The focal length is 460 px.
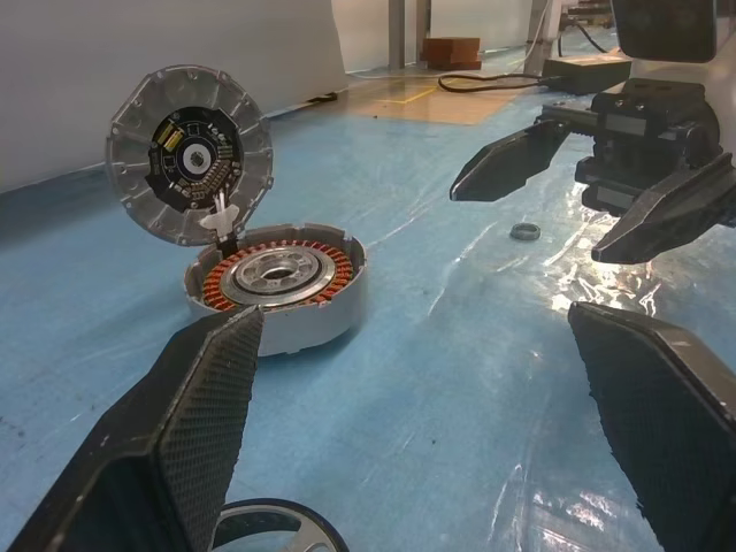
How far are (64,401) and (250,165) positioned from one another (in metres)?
0.153

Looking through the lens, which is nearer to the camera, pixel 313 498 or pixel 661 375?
pixel 661 375

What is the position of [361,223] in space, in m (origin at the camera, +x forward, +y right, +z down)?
(0.373, -0.008, -0.046)

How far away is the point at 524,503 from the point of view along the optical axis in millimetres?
164

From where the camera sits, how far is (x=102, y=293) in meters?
0.302

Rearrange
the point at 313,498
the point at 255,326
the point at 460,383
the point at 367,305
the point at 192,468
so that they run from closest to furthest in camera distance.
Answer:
1. the point at 192,468
2. the point at 255,326
3. the point at 313,498
4. the point at 460,383
5. the point at 367,305

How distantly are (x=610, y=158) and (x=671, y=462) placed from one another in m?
0.189

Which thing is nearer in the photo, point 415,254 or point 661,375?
point 661,375

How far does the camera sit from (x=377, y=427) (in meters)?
0.196

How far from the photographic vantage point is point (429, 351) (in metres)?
0.236

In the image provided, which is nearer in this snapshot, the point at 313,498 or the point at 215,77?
the point at 313,498

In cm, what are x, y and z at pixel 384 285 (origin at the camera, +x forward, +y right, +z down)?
(29.2, 0.8, 0.4)

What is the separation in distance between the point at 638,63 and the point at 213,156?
218 mm

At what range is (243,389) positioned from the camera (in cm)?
9.0

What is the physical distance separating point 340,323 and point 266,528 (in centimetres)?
9.9

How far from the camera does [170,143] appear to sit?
0.739 feet

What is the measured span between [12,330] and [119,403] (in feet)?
0.902

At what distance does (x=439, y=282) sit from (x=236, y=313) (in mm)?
213

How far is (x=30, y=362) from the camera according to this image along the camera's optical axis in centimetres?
24.4

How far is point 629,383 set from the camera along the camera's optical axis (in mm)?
80

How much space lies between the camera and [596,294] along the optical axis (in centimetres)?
27.1

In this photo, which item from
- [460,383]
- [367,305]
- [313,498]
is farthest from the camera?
[367,305]

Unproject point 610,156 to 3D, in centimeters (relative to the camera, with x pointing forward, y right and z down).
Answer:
(22.1, 11.7, -6.1)
